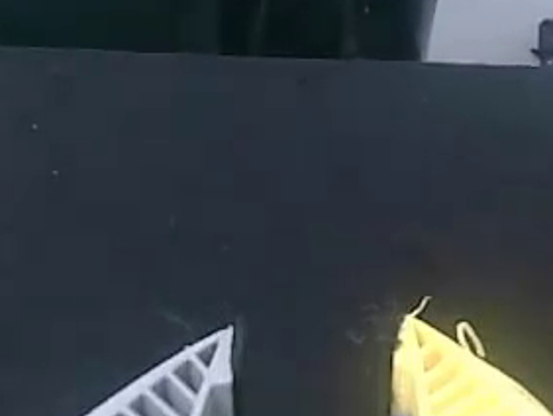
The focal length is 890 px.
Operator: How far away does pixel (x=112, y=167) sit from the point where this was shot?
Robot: 17.9 inches
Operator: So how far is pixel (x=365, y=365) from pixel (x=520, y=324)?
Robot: 2.8 inches
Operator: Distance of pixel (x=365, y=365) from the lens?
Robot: 13.8 inches
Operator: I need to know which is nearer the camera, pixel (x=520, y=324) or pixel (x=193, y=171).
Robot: pixel (x=520, y=324)
